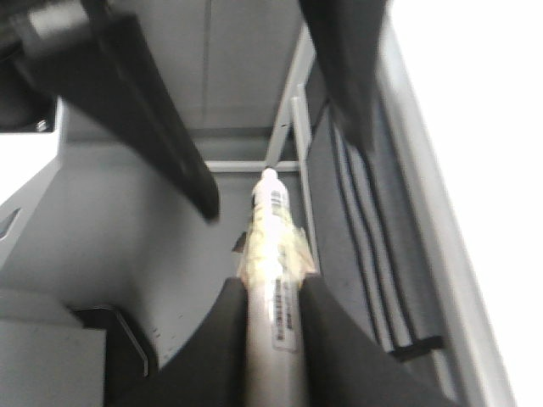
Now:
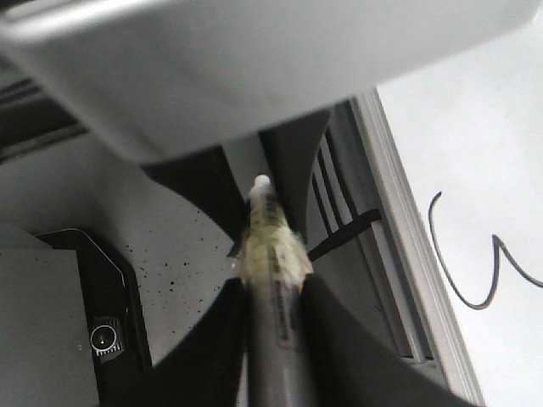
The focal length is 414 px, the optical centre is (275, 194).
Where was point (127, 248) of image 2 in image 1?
[155, 332]
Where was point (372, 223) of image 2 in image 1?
[434, 351]
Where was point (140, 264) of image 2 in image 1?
[165, 351]
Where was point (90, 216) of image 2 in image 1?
[124, 294]
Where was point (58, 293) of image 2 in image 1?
[81, 377]
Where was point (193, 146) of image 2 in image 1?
moved
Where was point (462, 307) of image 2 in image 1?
out of view
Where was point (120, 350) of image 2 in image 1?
out of view
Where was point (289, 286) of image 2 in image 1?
moved
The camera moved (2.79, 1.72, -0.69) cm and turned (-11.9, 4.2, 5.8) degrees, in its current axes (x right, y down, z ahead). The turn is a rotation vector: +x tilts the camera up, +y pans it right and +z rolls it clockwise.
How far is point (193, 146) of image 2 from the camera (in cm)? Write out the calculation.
Match in image 1: it moved, so can't triangulate
Estimated depth ~ 5.1 cm
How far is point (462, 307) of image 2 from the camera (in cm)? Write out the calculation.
Match in image 1: out of view, so can't triangulate
Estimated depth ~ 27.4 cm
